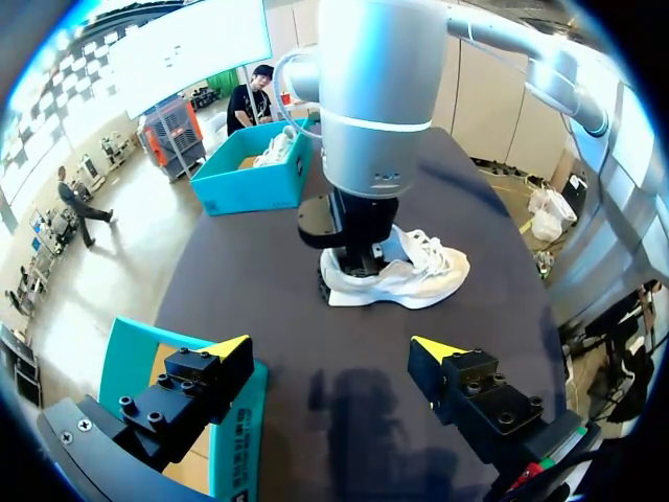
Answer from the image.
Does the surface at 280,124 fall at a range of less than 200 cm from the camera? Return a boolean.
true
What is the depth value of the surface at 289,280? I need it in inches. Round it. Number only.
18
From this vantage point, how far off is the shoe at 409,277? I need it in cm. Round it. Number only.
34
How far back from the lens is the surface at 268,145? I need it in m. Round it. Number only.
0.79
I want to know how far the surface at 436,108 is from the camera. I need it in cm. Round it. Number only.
165
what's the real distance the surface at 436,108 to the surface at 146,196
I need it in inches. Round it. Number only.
165
